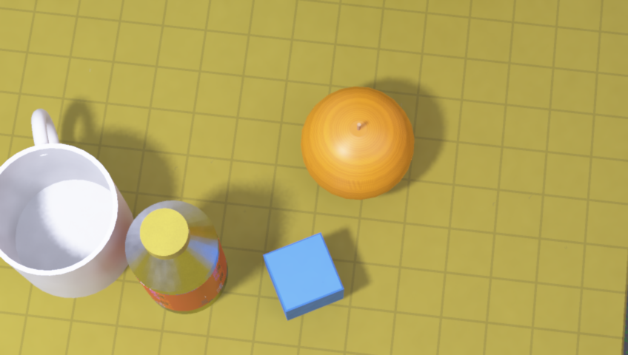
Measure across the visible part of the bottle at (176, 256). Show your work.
Physical size ≈ 5.8 cm
Endpoints: (134, 273), (219, 241)
Size in pixels = √((219 − 134)² + (273 − 241)²) = 91 px
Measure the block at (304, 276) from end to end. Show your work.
Physical size ≈ 5.0 cm
Endpoints: (291, 244), (317, 308)
Size in pixels = √((317 − 291)² + (308 − 244)²) = 69 px
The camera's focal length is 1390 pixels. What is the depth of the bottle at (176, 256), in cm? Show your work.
Distance from the camera = focal length × physical size / size in pixels = 1390 × 5.8 / 91 = 88.6 cm
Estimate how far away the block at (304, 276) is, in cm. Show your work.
Distance from the camera = focal length × physical size / size in pixels = 1390 × 5.0 / 69 = 100.7 cm
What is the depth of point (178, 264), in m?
0.87
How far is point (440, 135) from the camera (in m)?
1.01
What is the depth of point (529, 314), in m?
0.98
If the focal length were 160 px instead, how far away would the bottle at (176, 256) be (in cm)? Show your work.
Distance from the camera = focal length × physical size / size in pixels = 160 × 5.8 / 91 = 10.2 cm
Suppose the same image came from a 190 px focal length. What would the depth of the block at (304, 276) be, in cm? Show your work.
Distance from the camera = focal length × physical size / size in pixels = 190 × 5.0 / 69 = 13.8 cm
